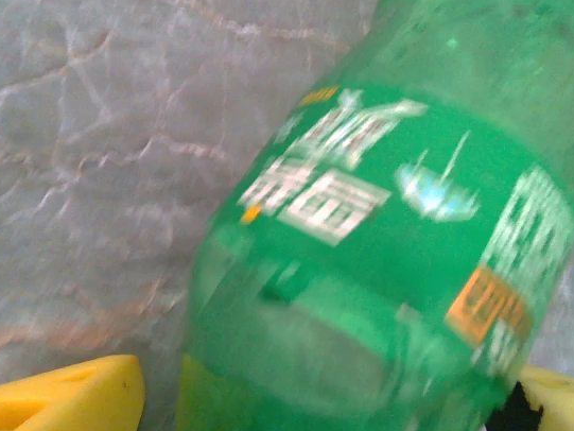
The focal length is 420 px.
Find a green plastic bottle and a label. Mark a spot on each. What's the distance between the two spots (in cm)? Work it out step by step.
Green plastic bottle: at (380, 264), depth ≈ 5.6 cm
Label: at (383, 188), depth ≈ 5.8 cm
Gap across the image ≈ 1.1 cm
Depth gap = 5.8 - 5.6 = 0.2 cm
Straight-line distance = sqrt(gap across the image^2 + depth gap^2) = sqrt(1.1^2 + 0.2^2) = 1.1 cm
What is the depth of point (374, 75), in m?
0.069
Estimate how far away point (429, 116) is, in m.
0.062
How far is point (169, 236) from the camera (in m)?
0.102
